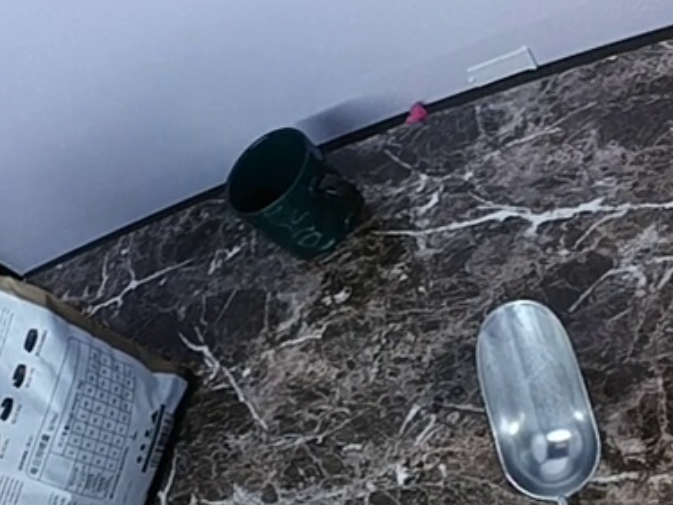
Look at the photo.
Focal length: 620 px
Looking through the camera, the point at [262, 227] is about 0.508 meters away.
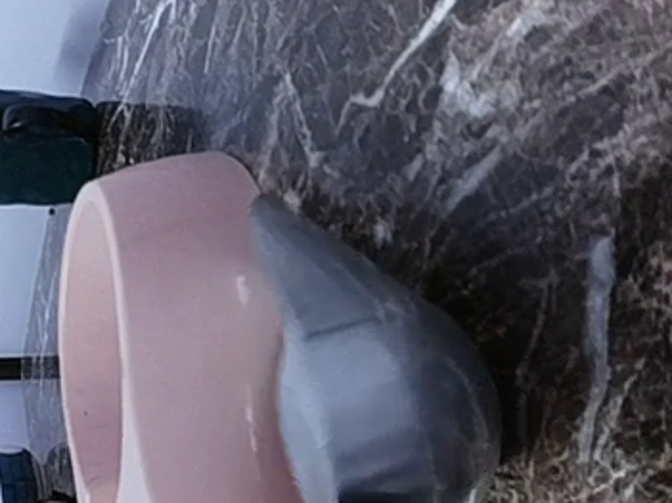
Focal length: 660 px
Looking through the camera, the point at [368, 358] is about 0.113 meters away.
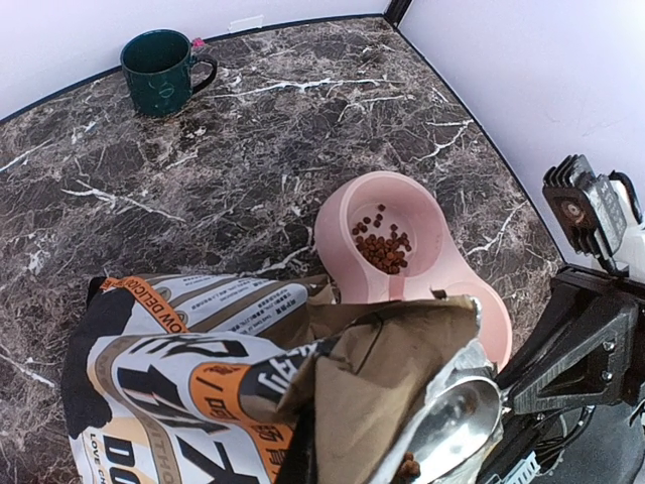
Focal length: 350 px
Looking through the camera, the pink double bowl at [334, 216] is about 0.371 meters away.
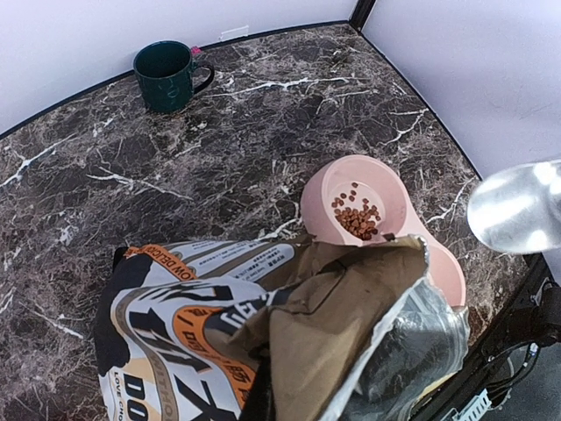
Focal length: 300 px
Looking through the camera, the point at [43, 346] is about 0.290 meters away.
